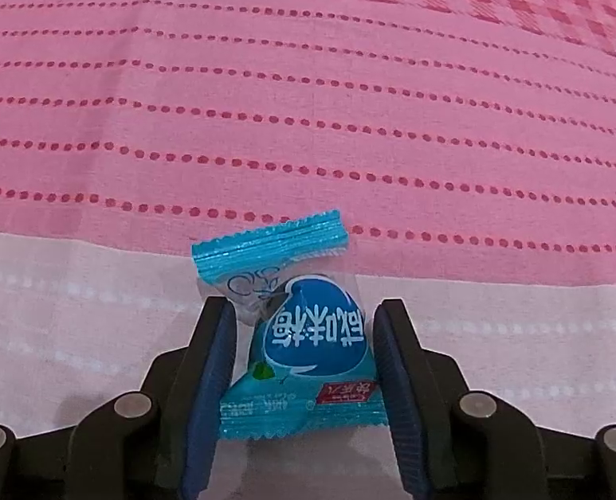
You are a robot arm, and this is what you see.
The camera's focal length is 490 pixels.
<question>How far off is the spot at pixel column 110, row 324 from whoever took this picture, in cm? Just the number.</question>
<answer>12.6</answer>
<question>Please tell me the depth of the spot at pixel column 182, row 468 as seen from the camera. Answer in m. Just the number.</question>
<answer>0.071</answer>
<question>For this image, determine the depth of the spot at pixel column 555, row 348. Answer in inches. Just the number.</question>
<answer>5.4</answer>
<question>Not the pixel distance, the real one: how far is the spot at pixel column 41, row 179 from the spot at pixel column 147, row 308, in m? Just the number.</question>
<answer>0.058</answer>
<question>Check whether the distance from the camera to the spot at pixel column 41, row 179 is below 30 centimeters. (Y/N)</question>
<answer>Y</answer>
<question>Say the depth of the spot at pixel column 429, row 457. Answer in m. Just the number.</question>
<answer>0.073</answer>
